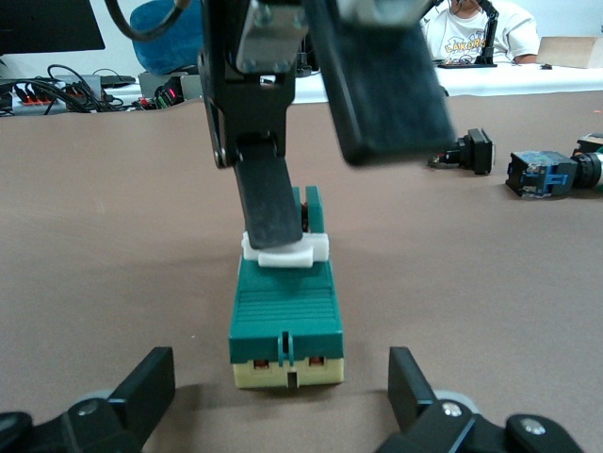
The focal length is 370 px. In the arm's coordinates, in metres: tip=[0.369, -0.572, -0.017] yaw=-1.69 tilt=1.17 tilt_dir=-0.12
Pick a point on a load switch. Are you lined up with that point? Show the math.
Load switch: pixel (287, 306)
Spot straight below the gripper: (281, 368)
Error right in the picture ≈ 0.004 m
Error up in the picture ≈ 0.003 m
Picture right, in the arm's axes = (cos(yaw), sin(yaw)) = (cos(-1.69), sin(-1.69)) = (-0.119, -0.993)
Picture up, in the arm's axes = (-sin(yaw), cos(yaw)) = (0.993, -0.119)
Move = error right × picture right + error up × picture up = 0.004 × (-0.119, -0.993) + 0.003 × (0.993, -0.119) = (0.003, -0.004) m
Goal = tip + move = (0.369, -0.572) + (0.003, -0.004) = (0.372, -0.576) m
Distance to move = √(0.003² + (-0.004)²) = 0.005 m
Lined up (within 0.02 m)? 0.005 < 0.02, so yes
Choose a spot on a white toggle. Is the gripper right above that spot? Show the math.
White toggle: pixel (285, 251)
Spot straight below the gripper: (281, 368)
Error right in the picture ≈ 0.003 m
Error up in the picture ≈ 0.026 m
Picture right, in the arm's axes = (cos(yaw), sin(yaw)) = (cos(-1.69), sin(-1.69)) = (-0.119, -0.993)
Picture up, in the arm's axes = (-sin(yaw), cos(yaw)) = (0.993, -0.119)
Move = error right × picture right + error up × picture up = 0.003 × (-0.119, -0.993) + 0.026 × (0.993, -0.119) = (0.025, -0.006) m
Goal = tip + move = (0.369, -0.572) + (0.025, -0.006) = (0.394, -0.578) m
Distance to move = √(0.025² + (-0.006)²) = 0.026 m
Lined up (within 0.02 m)? 0.026 ≥ 0.02, so no
